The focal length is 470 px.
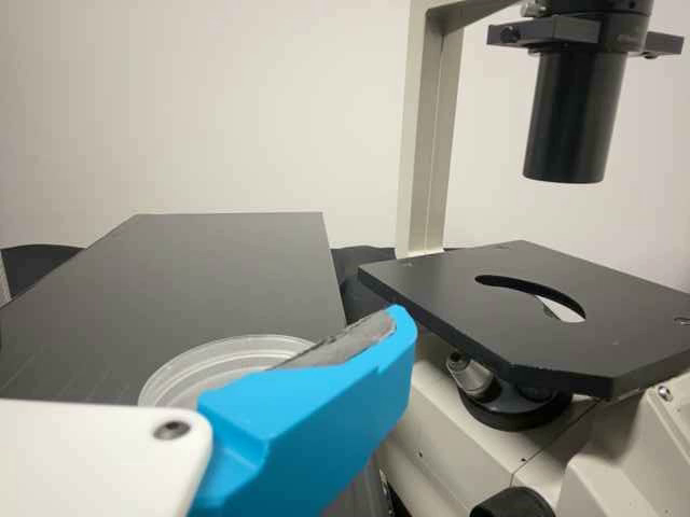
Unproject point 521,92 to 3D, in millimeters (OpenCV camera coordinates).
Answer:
(335, -316, 904)

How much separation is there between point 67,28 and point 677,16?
1168 mm

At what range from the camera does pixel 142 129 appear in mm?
980

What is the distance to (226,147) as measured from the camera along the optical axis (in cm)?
99.7

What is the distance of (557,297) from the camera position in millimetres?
330

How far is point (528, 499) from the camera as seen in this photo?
27.1 centimetres

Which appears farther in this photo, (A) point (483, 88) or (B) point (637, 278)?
(A) point (483, 88)

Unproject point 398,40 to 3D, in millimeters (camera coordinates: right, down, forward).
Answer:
(105, -434, 943)

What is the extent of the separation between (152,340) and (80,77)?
2.808ft

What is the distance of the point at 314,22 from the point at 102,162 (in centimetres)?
52.5

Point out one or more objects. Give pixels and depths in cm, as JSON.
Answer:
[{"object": "dish", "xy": [221, 362], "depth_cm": 25.3}, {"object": "microscope stage", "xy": [539, 323], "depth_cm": 27.9}, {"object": "panel", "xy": [182, 269], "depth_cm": 43.6}]

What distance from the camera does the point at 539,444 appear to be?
301 mm

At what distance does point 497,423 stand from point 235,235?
357mm

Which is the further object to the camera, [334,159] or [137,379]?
[334,159]

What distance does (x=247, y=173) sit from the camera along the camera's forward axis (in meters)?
1.017

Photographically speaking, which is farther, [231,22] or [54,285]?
[231,22]

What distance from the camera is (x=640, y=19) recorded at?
0.242 metres

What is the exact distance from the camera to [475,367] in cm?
30.5
